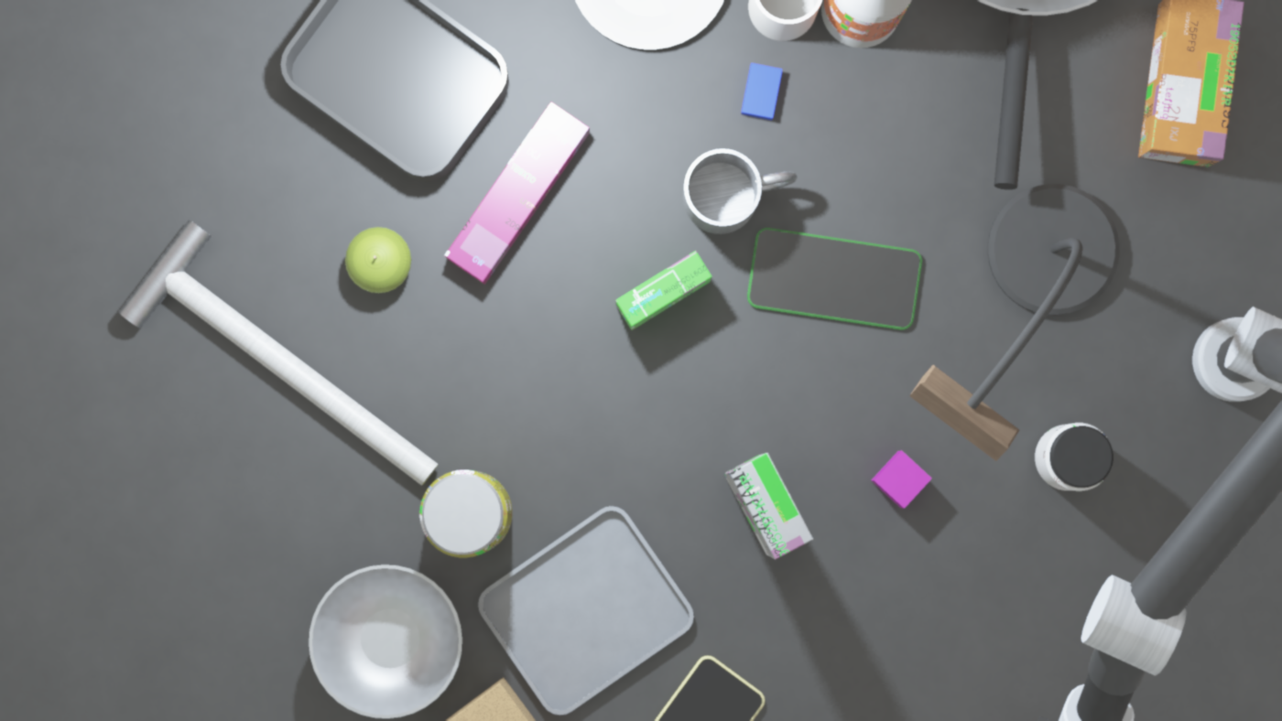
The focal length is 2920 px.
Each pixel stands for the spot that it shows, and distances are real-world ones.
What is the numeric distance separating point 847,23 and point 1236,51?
1.203ft

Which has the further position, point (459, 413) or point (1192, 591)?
point (459, 413)

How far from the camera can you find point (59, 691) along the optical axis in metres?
2.75

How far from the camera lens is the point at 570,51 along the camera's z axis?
277.9 cm

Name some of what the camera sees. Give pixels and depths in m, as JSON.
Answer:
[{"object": "box", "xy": [1191, 80], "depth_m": 2.708}]

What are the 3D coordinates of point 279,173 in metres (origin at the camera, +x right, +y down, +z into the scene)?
(-0.344, -0.178, 2.774)

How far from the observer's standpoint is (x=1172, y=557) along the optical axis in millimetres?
2331

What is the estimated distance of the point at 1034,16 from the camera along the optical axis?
2.78m

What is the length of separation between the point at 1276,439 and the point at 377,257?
87.0 cm

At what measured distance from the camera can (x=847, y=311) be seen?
108.70 inches

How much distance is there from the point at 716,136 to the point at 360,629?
0.58 metres

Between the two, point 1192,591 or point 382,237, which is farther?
point 382,237

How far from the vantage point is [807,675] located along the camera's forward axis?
2755 mm

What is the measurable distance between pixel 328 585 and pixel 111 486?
22.6cm

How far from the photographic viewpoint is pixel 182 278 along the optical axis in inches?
108.10

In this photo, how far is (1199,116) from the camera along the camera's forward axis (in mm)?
2706

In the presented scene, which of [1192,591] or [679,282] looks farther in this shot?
[679,282]

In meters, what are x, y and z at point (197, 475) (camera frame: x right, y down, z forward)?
(-0.420, 0.109, 2.761)
